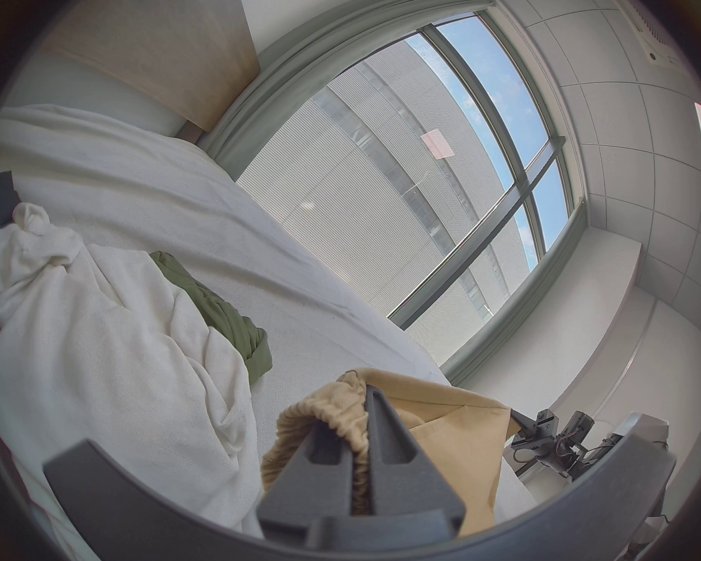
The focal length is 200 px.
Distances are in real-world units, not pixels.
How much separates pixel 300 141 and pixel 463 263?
1285mm

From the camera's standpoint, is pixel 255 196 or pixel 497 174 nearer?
pixel 255 196

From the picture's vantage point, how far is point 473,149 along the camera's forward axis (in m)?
1.123

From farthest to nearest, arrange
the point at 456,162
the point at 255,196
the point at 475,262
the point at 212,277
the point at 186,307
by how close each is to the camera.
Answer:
the point at 475,262, the point at 456,162, the point at 255,196, the point at 212,277, the point at 186,307

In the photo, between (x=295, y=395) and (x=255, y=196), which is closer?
(x=295, y=395)

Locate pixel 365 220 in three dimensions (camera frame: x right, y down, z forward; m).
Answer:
(0.088, -0.357, 1.145)

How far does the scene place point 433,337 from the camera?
150.8 cm

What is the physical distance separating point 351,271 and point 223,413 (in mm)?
1152

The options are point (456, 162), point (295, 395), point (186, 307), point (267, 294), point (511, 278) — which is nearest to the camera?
point (186, 307)

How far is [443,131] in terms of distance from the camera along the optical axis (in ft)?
3.410

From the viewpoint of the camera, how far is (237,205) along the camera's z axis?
1.829ft

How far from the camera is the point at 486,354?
5.174ft

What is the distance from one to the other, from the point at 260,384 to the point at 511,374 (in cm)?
213.7

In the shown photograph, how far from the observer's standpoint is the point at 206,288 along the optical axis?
20.4 cm

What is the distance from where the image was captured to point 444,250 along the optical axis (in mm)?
1365

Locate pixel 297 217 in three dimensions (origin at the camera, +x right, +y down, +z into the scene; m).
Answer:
(-0.291, -0.347, 1.042)

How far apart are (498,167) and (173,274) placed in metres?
1.953

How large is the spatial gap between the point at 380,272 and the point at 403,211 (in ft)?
1.367

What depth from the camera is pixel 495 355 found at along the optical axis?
159.6 centimetres

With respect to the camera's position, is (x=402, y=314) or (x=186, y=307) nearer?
(x=186, y=307)

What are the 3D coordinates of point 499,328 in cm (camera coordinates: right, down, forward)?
(135.4, 43.4, 149.7)

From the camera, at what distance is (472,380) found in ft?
5.272

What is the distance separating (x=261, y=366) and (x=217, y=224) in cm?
32.9
